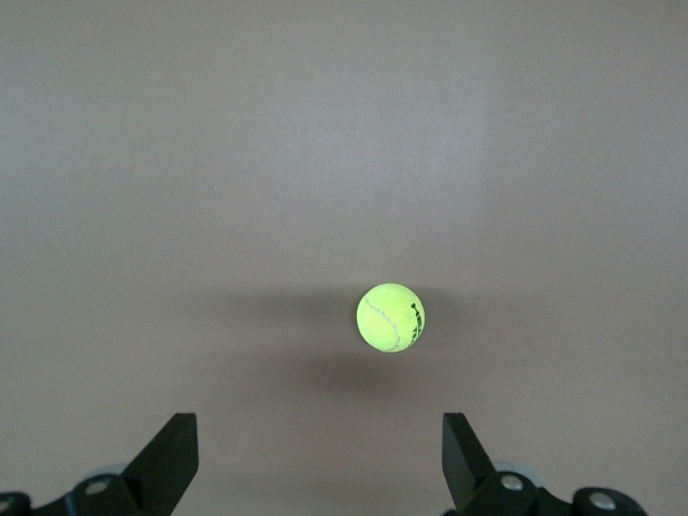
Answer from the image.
the point at 221,417 camera depth	45.7 centimeters
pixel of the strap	not visible
distance from camera to the point at 424,170	42.0 centimeters
tennis ball pixel	390,318
